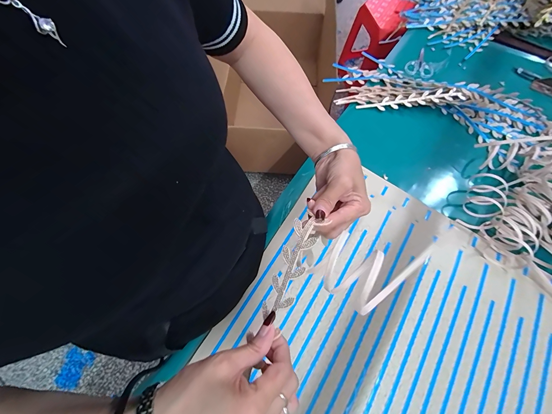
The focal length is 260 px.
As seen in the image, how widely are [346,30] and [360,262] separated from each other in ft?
6.68

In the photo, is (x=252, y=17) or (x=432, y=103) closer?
(x=252, y=17)

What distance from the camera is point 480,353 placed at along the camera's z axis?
15.68 inches

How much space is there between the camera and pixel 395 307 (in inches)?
16.67

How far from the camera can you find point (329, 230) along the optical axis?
284 mm

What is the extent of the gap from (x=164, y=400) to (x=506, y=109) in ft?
2.76

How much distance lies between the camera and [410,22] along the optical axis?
0.73 m

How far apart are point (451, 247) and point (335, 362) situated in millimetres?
289

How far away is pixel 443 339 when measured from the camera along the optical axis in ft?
1.33

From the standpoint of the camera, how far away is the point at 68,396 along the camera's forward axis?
233 mm

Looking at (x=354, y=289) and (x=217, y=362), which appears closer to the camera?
(x=217, y=362)

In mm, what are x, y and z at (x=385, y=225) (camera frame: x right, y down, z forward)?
(205, 35, 480)

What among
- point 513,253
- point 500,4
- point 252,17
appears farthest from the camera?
point 500,4

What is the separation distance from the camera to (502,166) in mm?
554

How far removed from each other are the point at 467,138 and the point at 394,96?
7.66 inches

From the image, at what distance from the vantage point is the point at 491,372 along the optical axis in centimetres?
38.8

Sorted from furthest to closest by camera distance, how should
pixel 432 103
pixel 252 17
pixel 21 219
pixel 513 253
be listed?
1. pixel 432 103
2. pixel 513 253
3. pixel 252 17
4. pixel 21 219

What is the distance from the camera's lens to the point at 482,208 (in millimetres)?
509

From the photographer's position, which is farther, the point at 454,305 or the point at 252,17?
the point at 454,305

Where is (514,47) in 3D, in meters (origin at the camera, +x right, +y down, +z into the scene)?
(0.657, -0.439, 0.708)

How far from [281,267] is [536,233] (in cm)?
43.5

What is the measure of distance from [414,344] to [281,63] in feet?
1.50

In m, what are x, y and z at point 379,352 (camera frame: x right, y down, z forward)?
(0.160, 0.224, 0.395)
